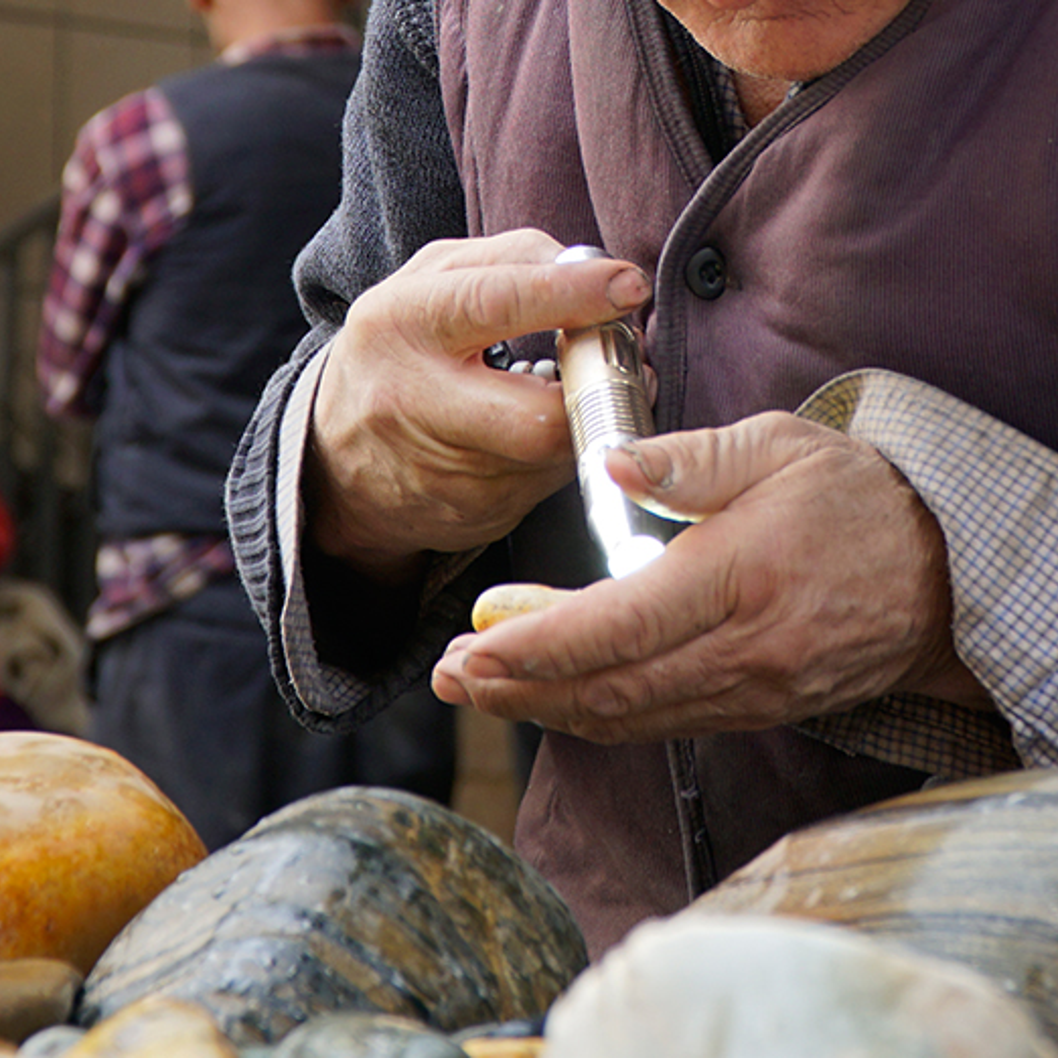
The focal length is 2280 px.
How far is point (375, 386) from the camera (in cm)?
83.5
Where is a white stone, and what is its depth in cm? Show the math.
Position in the image: (781, 1000)
Edges: (566, 992), (1032, 1020)
Span in pixels = √((1032 - 566)² + (1020 - 992)²) = 467 px
True span ≈ 10.6 cm
Distance = focal length · true span / span in pixels = 2280 · 10.6 / 467 = 51.8 cm
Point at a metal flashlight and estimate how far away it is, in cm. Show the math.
Position in the image: (605, 428)
Edges: (580, 246), (629, 570)
Span in pixels = √((629 - 580)² + (570 - 246)²) = 328 px
True span ≈ 11.3 cm
Distance = focal length · true span / span in pixels = 2280 · 11.3 / 328 = 78.5 cm
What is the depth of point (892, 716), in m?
0.790
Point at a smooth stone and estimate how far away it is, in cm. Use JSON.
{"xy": [1036, 882], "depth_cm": 62.2}
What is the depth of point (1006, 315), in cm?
83.8
